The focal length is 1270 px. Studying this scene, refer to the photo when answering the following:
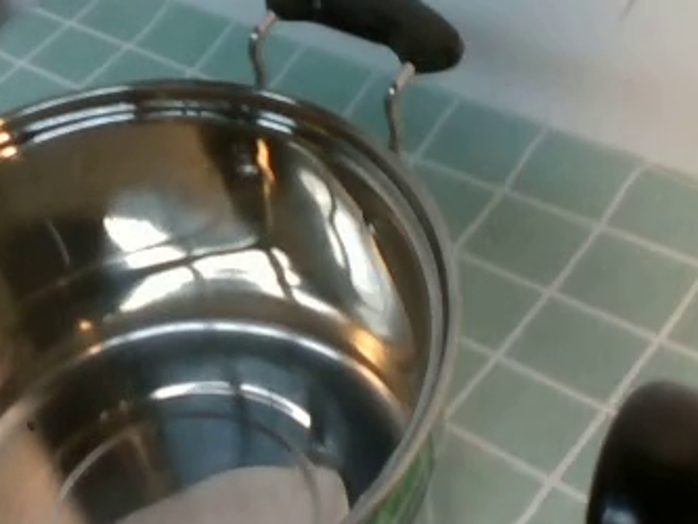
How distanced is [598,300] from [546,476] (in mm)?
82

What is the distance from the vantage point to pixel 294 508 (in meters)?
0.46

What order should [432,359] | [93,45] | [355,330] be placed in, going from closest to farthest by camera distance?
[432,359] → [355,330] → [93,45]

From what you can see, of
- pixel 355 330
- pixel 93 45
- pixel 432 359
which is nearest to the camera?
pixel 432 359

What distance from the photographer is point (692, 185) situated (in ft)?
1.77

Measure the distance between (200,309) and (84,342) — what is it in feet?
0.16

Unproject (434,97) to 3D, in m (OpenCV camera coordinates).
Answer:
(0.039, -0.076, 0.593)

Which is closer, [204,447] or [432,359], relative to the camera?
[432,359]

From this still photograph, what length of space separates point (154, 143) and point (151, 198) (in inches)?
0.89

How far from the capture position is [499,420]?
47.9 cm

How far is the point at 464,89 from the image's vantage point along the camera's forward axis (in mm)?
593

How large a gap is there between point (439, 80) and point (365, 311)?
17.0cm

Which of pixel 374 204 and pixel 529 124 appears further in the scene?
pixel 529 124

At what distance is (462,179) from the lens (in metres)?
0.56

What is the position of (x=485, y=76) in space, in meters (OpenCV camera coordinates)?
(0.061, -0.084, 0.587)

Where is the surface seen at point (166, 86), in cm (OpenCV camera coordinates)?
(-6.8, -6.5, 47.0)

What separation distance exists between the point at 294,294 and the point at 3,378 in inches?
4.68

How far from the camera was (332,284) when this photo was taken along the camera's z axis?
478 millimetres

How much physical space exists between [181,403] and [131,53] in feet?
0.69

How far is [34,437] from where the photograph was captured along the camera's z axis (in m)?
0.49

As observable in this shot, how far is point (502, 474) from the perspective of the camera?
0.46 meters

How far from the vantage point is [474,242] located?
0.54 metres
